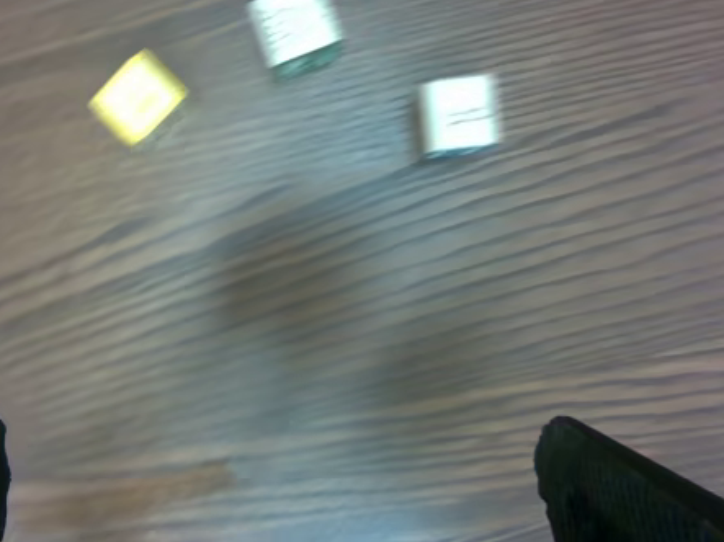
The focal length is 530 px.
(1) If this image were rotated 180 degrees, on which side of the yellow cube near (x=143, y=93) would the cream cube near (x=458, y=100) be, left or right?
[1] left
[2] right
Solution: 1
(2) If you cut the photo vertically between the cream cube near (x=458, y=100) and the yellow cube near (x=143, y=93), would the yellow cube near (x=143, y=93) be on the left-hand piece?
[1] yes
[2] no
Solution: 1
